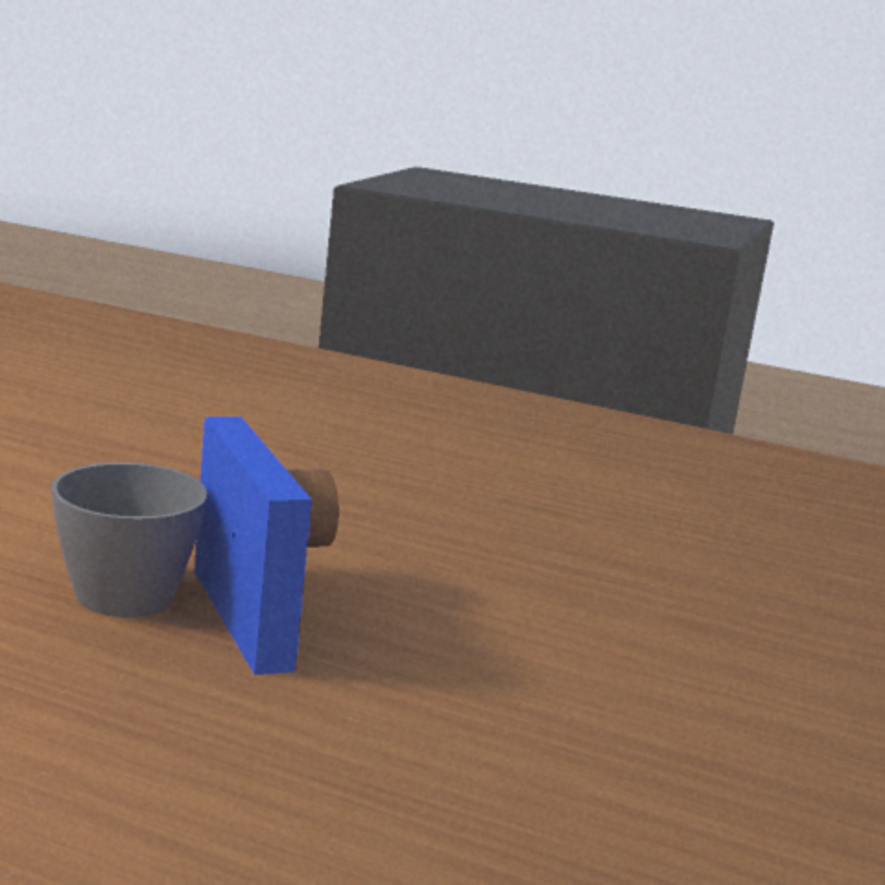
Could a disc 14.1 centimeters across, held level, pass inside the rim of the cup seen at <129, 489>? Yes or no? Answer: no
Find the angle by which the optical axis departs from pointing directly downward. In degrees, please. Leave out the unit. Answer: 72
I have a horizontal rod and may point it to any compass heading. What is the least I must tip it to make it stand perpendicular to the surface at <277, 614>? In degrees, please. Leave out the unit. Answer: 0
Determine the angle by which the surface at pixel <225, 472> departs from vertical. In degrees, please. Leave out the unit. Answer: 0
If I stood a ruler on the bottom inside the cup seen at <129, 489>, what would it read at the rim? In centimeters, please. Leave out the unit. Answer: 5.2
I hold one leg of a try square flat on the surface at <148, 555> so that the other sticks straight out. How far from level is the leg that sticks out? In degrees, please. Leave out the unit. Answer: 12
